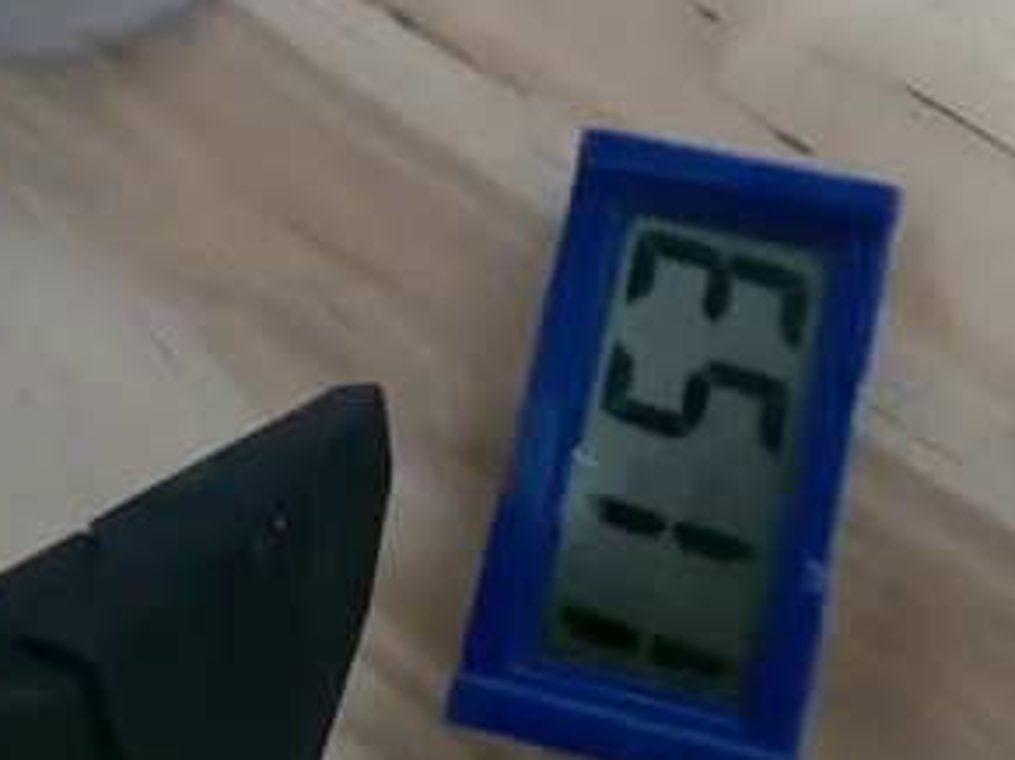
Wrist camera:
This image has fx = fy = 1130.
- What length does the grey display have?
- ~1.8 inches.
- How wide does the hand have to open to take the grey display?
- ~0.9 inches.
- I'd like the distance from the camera to the grey display.
- ~4.6 inches.
